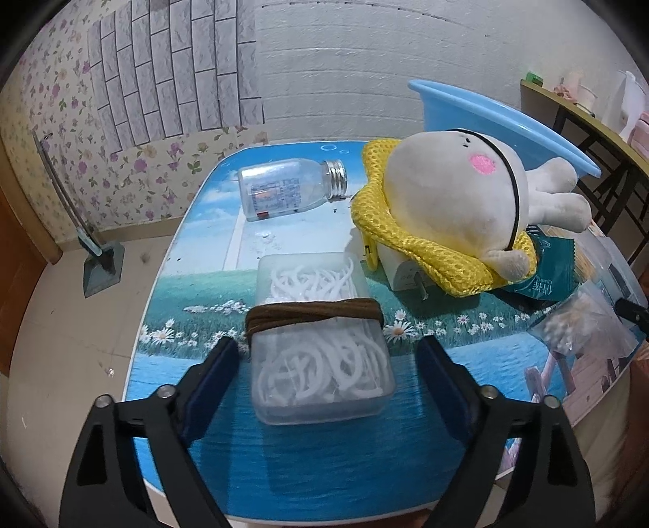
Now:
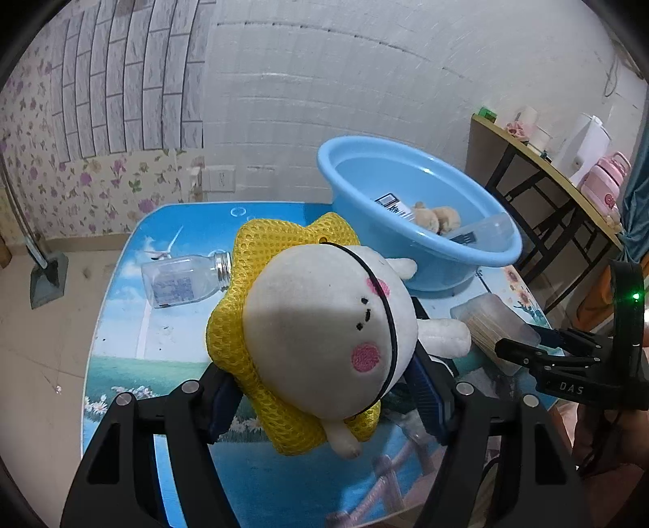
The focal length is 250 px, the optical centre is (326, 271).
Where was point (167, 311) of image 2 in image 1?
[266, 222]
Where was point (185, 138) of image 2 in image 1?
[244, 115]
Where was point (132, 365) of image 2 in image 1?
[218, 278]
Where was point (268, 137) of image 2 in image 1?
[330, 108]
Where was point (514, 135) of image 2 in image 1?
[563, 98]
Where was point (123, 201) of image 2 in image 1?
[182, 184]
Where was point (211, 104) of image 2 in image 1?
[268, 81]
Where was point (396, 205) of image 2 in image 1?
hidden
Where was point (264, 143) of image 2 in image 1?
[327, 114]
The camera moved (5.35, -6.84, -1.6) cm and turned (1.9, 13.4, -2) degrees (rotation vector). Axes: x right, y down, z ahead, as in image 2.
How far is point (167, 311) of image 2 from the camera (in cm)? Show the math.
In image 1: (266, 222)
Lens distortion: too large to triangulate
Depth ≈ 18.5 cm
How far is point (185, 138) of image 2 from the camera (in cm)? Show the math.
In image 1: (244, 115)
Lens distortion: too large to triangulate
Depth ≈ 59.1 cm
